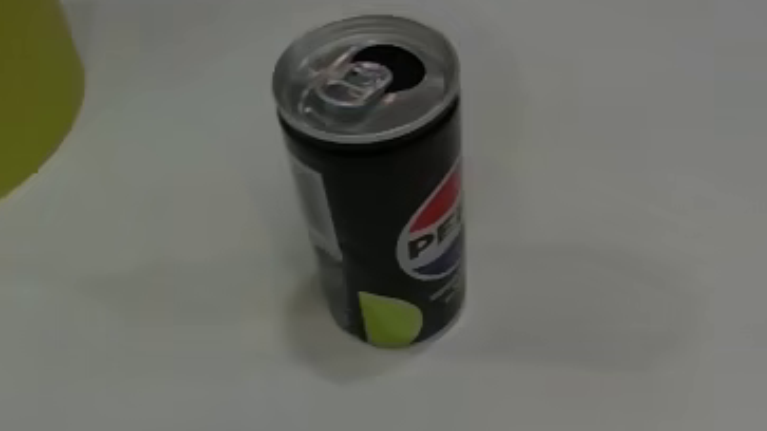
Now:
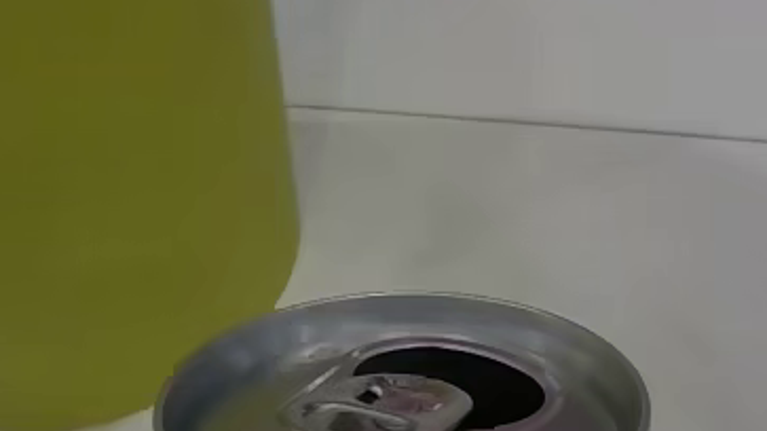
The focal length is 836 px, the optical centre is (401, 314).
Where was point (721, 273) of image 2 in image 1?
hidden
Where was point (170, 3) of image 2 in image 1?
out of view
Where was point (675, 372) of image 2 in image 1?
hidden
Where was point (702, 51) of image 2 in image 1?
out of view
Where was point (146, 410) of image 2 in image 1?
out of view
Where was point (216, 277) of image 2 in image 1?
[19, 96]
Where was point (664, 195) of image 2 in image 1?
[351, 9]
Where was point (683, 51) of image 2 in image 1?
out of view
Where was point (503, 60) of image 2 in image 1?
out of view
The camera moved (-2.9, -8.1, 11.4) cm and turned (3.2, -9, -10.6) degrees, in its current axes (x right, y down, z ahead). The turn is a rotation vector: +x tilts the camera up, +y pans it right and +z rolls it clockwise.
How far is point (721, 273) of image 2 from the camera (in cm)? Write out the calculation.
Match in image 1: hidden, so can't triangulate
Depth by eye ≈ 27.7 cm
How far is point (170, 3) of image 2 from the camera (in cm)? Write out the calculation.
Match in image 1: out of view, so can't triangulate
Depth by eye ≈ 18.3 cm
